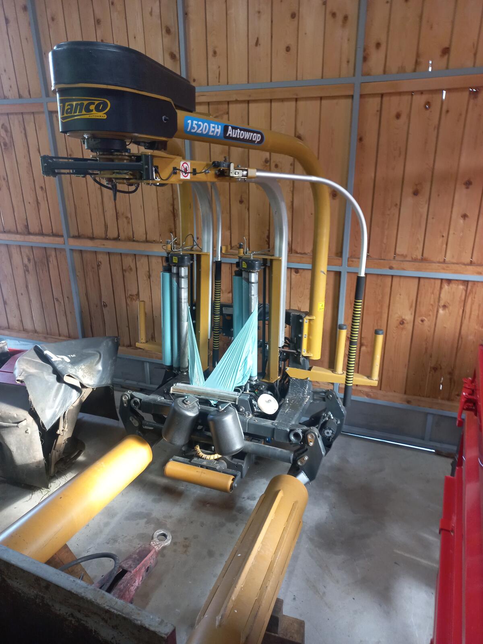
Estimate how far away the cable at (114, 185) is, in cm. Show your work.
Endpoints: (90, 177), (139, 186)
Actual size ≈ 21.6 cm
Size in the image = √((139 - 90)² + (186 - 177)²) = 50 px
Focal length ≈ 460 px
Distance from the camera = focal length × actual size / size in the image = 460 × 21.6 / 50 = 198.7 cm
